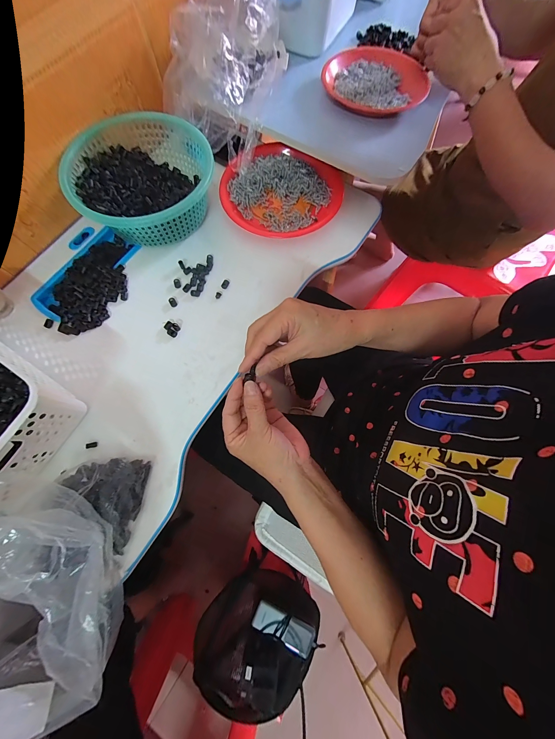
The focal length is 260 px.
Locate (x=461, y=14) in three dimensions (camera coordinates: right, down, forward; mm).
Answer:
(263, -509, 375)

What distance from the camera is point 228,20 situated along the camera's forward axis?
0.45 metres

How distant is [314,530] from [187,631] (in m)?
0.89

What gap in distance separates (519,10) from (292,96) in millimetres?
483

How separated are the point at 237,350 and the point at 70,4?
0.57m

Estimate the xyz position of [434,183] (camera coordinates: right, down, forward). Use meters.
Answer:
(0.394, -0.467, 0.659)

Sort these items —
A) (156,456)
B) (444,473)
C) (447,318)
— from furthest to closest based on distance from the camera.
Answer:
(156,456) > (447,318) > (444,473)

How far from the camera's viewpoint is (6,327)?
0.47 meters

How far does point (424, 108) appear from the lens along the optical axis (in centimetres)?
49.0

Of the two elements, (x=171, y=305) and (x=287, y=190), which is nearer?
(x=171, y=305)

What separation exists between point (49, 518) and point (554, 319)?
501 mm

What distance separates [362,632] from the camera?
0.913ft

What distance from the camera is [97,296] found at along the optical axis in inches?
18.27

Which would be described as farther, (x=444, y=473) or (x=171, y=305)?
(x=171, y=305)

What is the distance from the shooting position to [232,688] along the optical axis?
0.54 meters

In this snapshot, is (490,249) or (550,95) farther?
(490,249)

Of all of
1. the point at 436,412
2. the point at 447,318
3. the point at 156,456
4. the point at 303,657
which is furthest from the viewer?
the point at 303,657

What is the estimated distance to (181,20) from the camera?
0.46 m

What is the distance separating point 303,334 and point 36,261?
1.868 feet

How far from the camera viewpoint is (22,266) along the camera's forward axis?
1.613ft

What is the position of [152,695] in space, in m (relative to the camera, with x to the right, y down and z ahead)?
(-0.369, 0.964, 0.775)

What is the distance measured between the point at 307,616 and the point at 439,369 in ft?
2.06

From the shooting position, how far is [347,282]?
4.070ft
